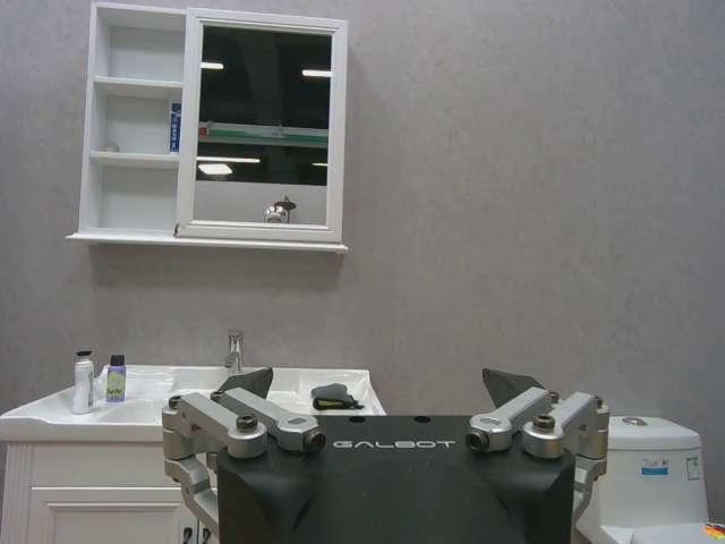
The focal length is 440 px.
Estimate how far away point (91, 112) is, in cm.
125.5
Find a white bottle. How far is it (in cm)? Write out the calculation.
Pixel: (84, 365)
Edge pixels: (82, 413), (85, 351)
Apparent size = √((85 - 82)² + (413 - 351)²) = 62 px
Actual size ≈ 14.5 cm
Depth = focal length × actual size / apparent size = 440 × 14.5 / 62 = 102.9 cm
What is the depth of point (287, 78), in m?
1.308
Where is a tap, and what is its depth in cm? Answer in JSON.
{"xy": [235, 337], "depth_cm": 126.8}
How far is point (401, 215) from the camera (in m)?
1.397
